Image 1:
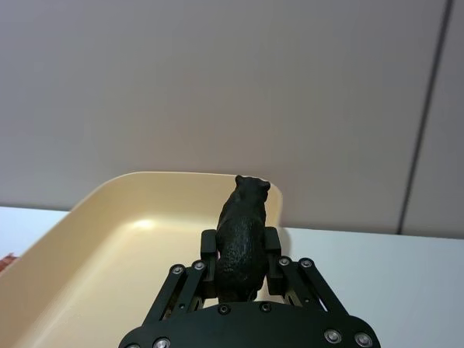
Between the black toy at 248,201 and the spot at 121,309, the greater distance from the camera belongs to the spot at 121,309.
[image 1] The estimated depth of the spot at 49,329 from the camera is 12.7 inches.
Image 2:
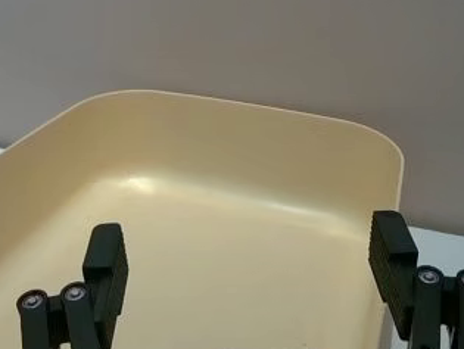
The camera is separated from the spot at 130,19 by 16.9 inches.
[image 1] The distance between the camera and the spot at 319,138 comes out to 13.0 inches.
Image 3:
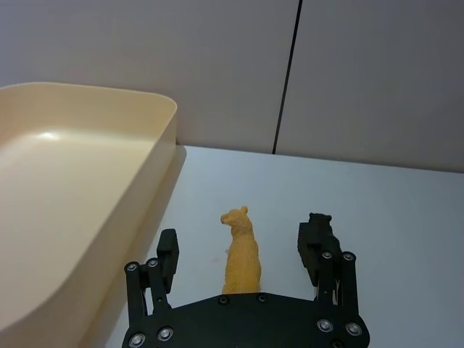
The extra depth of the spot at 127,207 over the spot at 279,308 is 5.4 inches.
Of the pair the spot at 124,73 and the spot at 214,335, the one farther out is the spot at 124,73.
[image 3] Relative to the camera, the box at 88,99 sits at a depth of 16.2 inches.
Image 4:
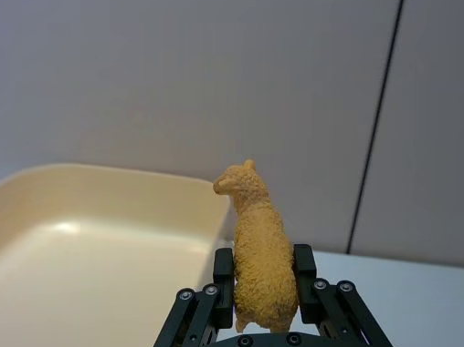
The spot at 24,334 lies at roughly 12.6 inches from the camera.
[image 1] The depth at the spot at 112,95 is 14.1 inches.
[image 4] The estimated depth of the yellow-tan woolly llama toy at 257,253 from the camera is 6.3 inches.
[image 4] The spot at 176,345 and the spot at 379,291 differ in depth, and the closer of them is the spot at 176,345.
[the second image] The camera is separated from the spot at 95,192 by 18.1 inches.
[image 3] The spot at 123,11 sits 13.5 inches from the camera.
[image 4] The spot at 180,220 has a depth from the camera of 16.8 inches.
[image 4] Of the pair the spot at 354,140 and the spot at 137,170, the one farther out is the spot at 137,170.
